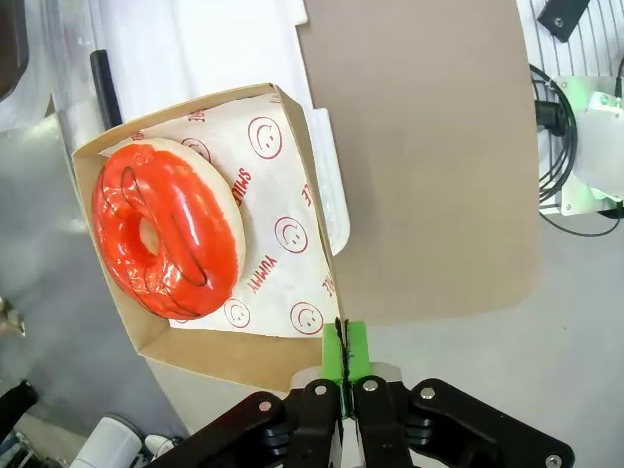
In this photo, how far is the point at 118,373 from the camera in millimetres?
2085

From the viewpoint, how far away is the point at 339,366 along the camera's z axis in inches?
4.66

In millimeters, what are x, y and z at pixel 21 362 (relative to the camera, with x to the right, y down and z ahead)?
(-2729, 1189, 2459)

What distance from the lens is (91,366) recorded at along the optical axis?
213.6 cm

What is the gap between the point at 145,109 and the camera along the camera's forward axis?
0.432 m

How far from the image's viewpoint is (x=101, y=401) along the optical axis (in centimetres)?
230.4

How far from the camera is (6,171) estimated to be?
5.374 feet

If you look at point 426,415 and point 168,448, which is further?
point 168,448

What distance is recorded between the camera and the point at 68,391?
2388 millimetres

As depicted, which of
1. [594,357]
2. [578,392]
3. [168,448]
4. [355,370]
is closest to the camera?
[355,370]

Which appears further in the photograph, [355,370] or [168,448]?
[168,448]

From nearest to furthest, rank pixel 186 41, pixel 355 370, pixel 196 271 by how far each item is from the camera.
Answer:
pixel 355 370 → pixel 196 271 → pixel 186 41

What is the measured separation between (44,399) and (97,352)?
1575 mm

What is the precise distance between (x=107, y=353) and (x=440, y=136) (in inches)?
93.67

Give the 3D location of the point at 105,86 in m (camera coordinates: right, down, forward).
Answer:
(-0.156, -0.112, 0.228)

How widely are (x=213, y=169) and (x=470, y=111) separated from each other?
345 millimetres

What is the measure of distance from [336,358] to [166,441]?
9.332ft

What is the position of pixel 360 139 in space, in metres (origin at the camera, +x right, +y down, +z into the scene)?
(0.057, -0.111, 0.415)

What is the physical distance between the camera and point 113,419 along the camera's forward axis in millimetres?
2322

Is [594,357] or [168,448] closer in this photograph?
[594,357]

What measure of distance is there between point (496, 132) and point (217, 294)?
0.381 m

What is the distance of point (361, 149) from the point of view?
0.420m

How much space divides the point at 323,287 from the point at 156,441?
2.950 metres
